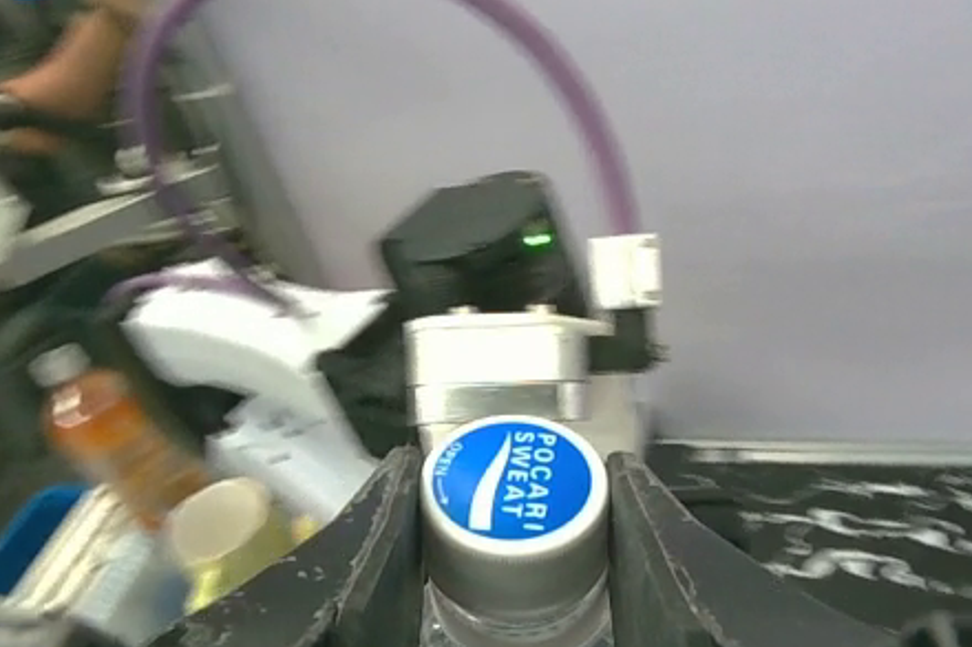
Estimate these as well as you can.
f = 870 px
<question>To make the orange-coloured bottle at pixel column 102, row 431 as far from the camera as the cap at pixel column 513, row 486, which way would the orange-coloured bottle at pixel column 102, row 431 need to move, away from the camera or toward the camera?
A: away from the camera
B: toward the camera</question>
<answer>B: toward the camera</answer>
<question>After a horizontal flip of the picture, would the cap at pixel column 513, row 486 sit further to the right or left than the orange-coloured bottle at pixel column 102, row 431?
A: left
B: right</question>
<answer>A: left</answer>
<question>To make the cap at pixel column 513, row 486 bump the orange-coloured bottle at pixel column 102, row 431 by a sideways shove, should the shove go leftward or rightward, as the camera sees it?
A: leftward
B: rightward</question>
<answer>A: leftward</answer>
